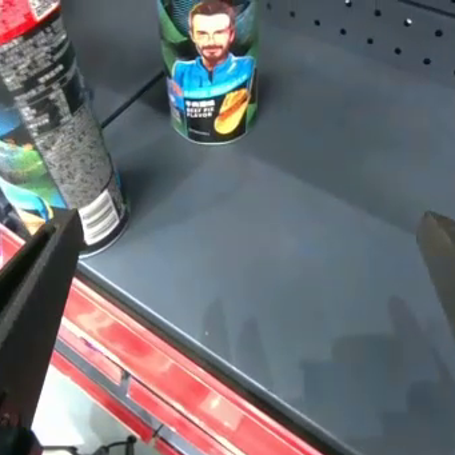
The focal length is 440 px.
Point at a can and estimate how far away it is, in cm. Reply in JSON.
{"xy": [208, 27], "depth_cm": 24.0}
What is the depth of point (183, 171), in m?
0.310
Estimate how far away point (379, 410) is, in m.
0.221
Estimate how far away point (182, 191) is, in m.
0.301
